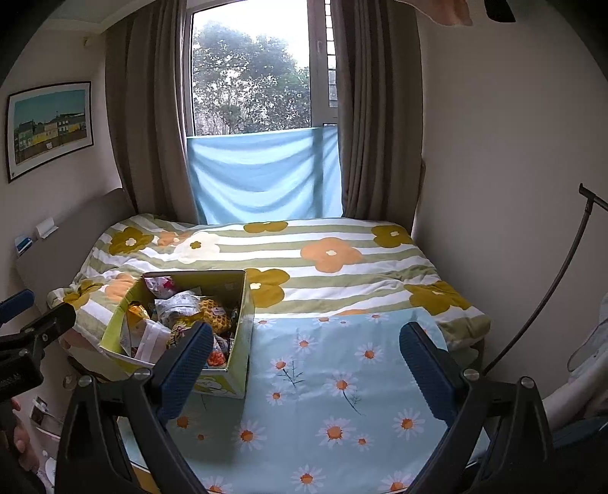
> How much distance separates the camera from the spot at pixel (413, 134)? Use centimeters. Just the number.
119.5
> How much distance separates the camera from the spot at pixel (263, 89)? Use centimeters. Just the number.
127.7
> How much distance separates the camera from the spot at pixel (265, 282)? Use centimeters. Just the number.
97.2
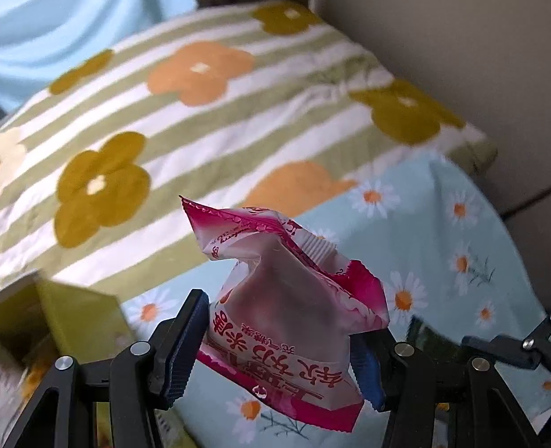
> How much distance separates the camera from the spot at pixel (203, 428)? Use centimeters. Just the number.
20.5
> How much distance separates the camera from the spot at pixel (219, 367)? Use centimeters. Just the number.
10.6
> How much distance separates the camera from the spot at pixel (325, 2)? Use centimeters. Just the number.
87.0
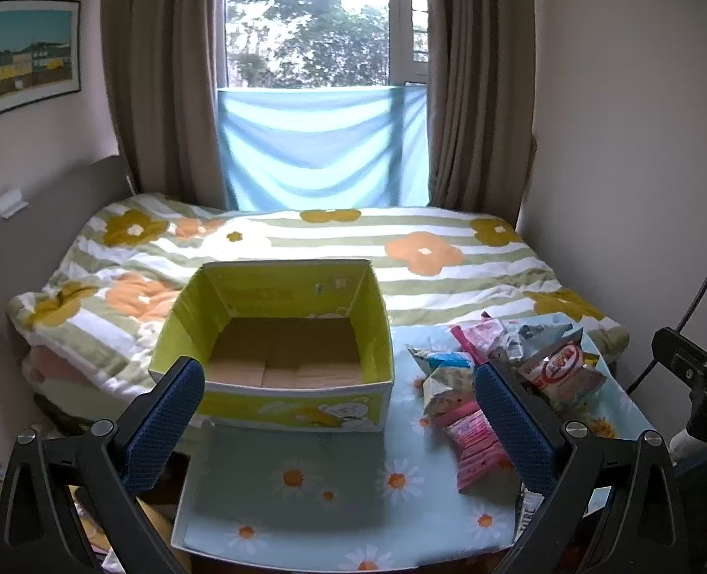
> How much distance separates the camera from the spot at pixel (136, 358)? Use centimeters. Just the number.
69.3
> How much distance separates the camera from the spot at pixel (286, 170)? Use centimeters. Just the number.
159.8
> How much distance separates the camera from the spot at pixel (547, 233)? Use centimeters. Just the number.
126.9
